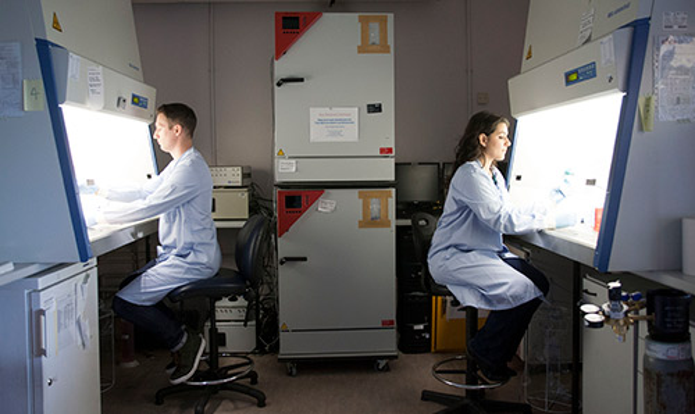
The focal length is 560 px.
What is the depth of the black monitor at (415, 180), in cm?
383.0
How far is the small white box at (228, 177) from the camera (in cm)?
351.6
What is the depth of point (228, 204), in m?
3.500
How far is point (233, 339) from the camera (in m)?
3.400
